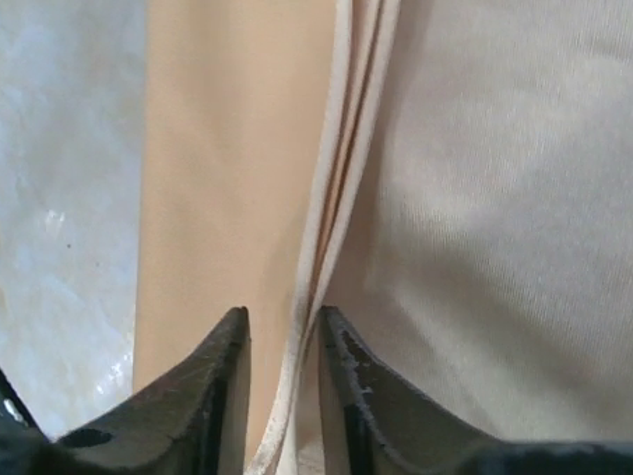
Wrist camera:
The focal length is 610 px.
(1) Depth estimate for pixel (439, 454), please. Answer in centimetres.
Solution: 6.8
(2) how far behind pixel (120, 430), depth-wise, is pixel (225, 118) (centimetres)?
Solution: 9.8
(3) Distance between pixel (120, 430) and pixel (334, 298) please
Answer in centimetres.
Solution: 9.6
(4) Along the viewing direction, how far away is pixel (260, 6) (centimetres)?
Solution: 16.2
